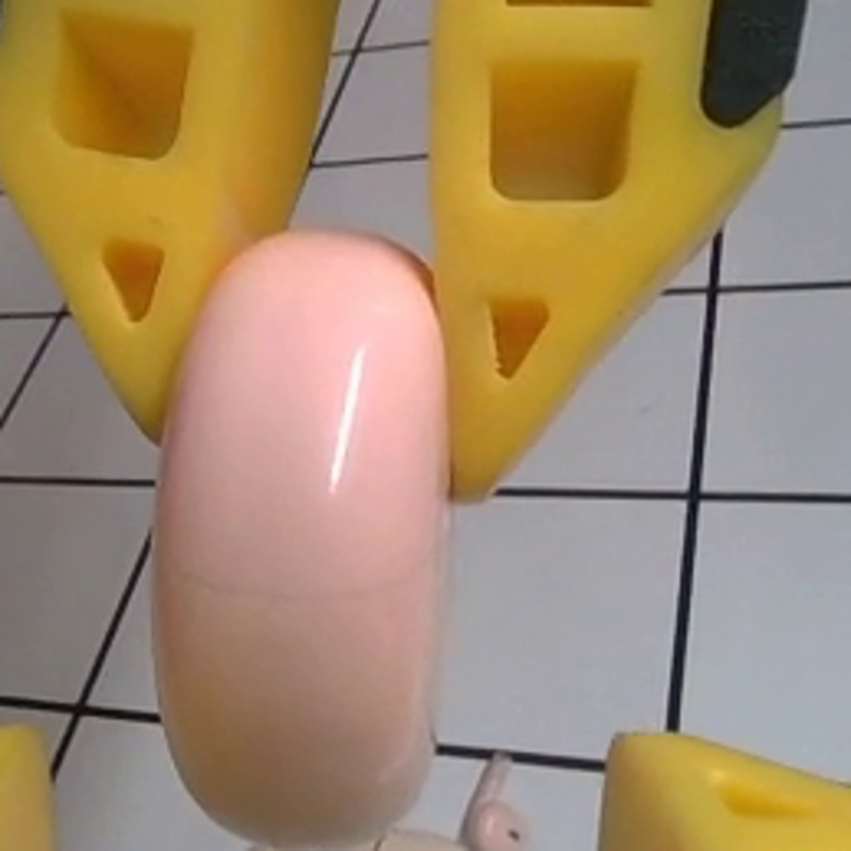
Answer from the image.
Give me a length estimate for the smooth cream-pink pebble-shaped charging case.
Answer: 45 millimeters
